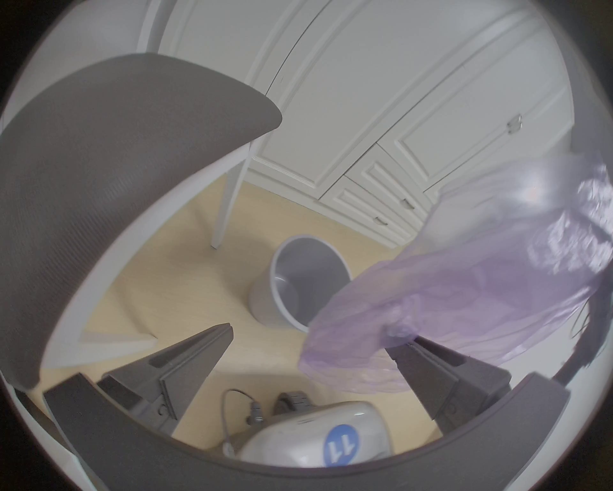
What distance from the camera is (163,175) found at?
2.86 inches

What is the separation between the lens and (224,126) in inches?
4.47

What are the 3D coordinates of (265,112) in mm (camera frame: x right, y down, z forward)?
(-51, -166, 169)

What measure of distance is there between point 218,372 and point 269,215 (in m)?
0.578

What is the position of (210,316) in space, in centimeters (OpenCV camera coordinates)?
(-26.5, 19.5, 39.9)

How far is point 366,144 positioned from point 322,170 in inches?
7.85

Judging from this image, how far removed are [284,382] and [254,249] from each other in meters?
0.449

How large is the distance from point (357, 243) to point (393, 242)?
1.151 ft

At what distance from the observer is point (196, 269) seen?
430mm

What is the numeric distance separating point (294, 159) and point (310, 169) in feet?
0.259

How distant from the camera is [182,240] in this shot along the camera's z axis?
439 millimetres

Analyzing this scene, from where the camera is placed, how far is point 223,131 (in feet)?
0.370

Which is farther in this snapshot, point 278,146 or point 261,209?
point 261,209

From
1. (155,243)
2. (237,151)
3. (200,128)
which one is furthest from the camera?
(155,243)

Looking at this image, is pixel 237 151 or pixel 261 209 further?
pixel 261 209

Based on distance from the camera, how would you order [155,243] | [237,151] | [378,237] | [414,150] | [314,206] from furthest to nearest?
[378,237] → [314,206] → [414,150] → [155,243] → [237,151]

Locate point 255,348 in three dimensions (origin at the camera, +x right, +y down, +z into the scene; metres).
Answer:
(-0.147, 0.298, 0.424)

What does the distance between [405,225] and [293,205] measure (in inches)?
27.44

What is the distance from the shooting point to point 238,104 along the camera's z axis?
0.140 m

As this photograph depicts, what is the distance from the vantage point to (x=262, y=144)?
1.752 ft

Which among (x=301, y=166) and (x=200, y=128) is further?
(x=301, y=166)

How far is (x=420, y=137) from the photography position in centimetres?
47.6

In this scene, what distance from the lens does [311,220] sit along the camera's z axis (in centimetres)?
81.9
